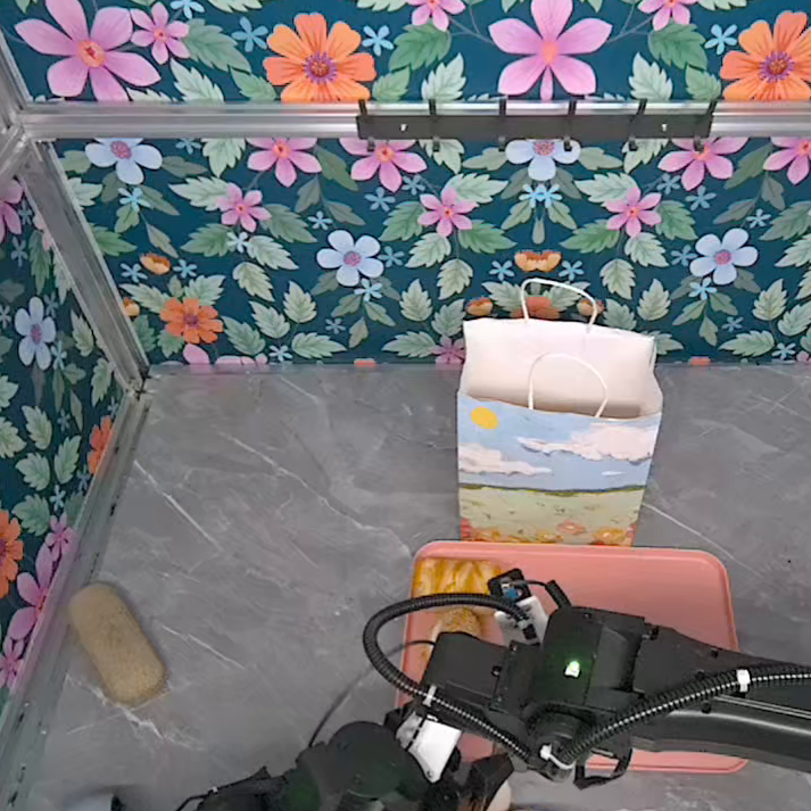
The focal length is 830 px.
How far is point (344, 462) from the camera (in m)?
1.13
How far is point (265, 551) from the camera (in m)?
1.05
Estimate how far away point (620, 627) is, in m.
0.51
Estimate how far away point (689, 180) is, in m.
1.03
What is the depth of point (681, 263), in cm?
112.5
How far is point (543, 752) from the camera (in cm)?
48.8
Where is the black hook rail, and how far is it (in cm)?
(370, 126), 93.6 cm
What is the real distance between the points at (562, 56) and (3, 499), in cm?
81.7
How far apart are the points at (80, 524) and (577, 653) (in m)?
0.88
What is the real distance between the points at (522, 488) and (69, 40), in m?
0.69
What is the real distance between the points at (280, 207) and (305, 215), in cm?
3.2
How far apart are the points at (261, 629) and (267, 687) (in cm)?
7.4
